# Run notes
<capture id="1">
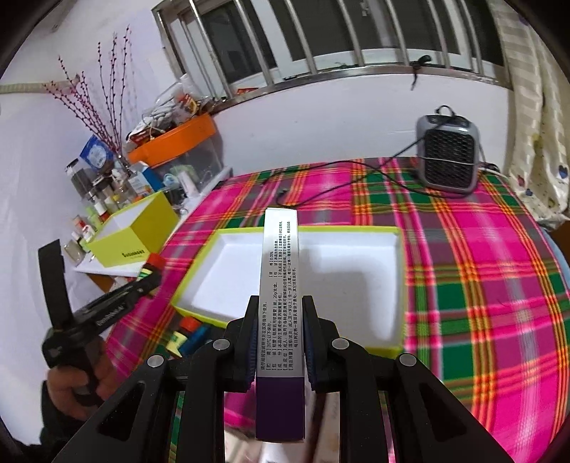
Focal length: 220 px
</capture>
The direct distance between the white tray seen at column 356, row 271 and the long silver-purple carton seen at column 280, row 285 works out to 6.5 in.
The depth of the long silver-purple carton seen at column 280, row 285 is 4.6 in.
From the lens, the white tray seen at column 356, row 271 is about 10.0 in away.
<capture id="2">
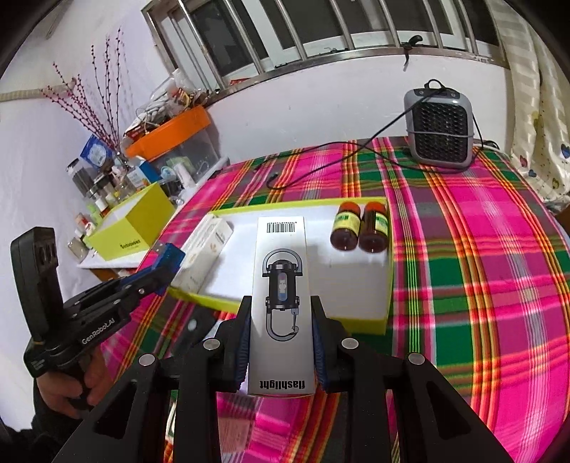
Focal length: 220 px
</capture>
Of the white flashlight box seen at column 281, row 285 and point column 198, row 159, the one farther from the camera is point column 198, row 159.
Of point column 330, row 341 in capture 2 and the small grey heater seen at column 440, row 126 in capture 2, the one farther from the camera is the small grey heater seen at column 440, row 126 in capture 2.
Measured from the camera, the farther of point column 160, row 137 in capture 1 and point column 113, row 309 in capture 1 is point column 160, row 137 in capture 1.
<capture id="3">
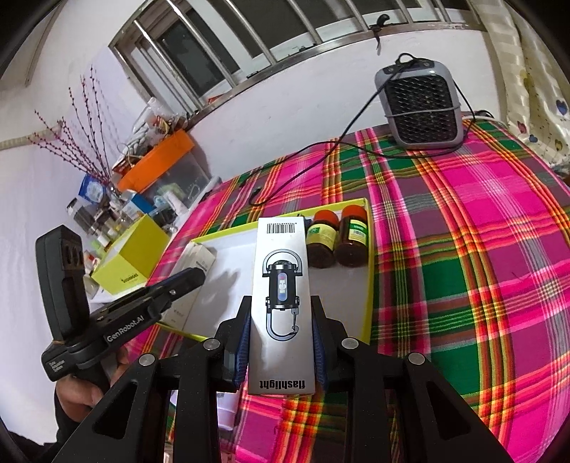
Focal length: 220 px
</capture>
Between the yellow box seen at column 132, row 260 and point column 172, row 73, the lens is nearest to the yellow box seen at column 132, row 260.
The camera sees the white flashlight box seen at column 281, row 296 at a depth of 4.3 in.
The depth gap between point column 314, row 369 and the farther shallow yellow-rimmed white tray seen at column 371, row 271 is 2.6 in.
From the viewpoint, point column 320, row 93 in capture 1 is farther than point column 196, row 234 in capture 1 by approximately 3.2 in.
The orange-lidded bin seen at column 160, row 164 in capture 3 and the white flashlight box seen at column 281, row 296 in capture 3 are 23.2 in apart.
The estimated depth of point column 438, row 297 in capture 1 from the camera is 7.7 in.
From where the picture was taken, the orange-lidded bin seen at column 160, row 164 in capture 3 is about 20.4 in away.
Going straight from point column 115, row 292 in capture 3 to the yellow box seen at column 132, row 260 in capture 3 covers 8.9 in.
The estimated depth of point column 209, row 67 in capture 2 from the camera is 22.7 in.
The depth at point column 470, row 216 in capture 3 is 6.2 in.
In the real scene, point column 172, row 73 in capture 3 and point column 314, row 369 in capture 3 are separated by 36.2 in, point to point.
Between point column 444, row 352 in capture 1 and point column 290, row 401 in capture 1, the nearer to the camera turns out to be point column 290, row 401 in capture 1.
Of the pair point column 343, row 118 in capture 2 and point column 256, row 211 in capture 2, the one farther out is point column 343, row 118 in capture 2.
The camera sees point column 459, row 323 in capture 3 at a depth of 4.4 in.
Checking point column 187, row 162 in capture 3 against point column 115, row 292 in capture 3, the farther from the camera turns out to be point column 187, row 162 in capture 3.
